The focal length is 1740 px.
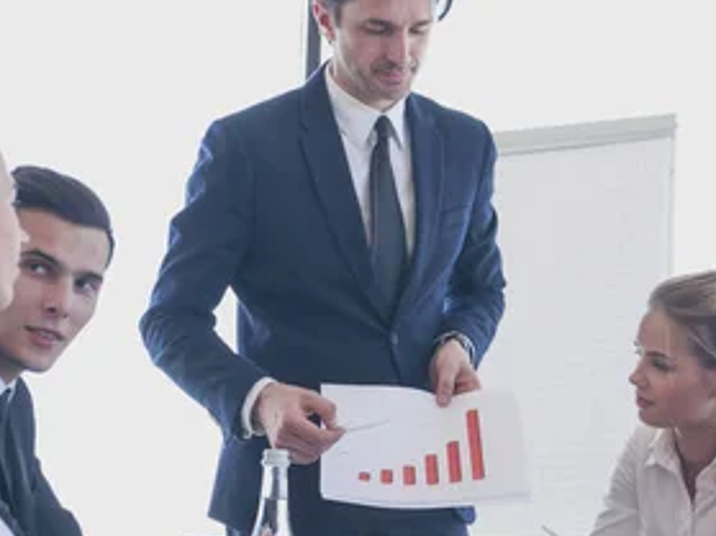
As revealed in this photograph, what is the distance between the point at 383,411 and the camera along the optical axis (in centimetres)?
224

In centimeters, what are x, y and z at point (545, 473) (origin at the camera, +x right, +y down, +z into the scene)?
(47, 52, 440)

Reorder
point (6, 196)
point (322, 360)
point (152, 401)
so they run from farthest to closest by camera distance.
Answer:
point (152, 401) > point (322, 360) > point (6, 196)

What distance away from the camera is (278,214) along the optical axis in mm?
2602

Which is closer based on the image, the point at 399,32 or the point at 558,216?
the point at 399,32

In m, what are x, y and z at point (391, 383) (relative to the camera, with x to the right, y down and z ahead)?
(0.05, 0.17, 2.54)

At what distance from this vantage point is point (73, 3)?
462 cm

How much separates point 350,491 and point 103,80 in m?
2.61

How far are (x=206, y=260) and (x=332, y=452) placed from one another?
1.57 ft

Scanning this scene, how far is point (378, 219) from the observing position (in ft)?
8.67

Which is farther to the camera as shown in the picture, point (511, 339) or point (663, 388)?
point (511, 339)

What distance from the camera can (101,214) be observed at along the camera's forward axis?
256 cm

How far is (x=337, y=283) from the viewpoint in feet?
8.43

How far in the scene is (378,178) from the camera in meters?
2.66

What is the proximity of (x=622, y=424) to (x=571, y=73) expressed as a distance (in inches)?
40.5

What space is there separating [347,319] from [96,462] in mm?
2016

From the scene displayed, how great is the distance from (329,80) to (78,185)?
0.44m

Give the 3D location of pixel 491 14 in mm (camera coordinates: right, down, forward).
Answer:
(367, -701, 4782)

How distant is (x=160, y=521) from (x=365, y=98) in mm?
2055

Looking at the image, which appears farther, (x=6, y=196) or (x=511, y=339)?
(x=511, y=339)

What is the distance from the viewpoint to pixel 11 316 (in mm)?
2437

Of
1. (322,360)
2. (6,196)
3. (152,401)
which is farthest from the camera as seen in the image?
(152,401)

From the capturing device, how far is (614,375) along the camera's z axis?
442 centimetres
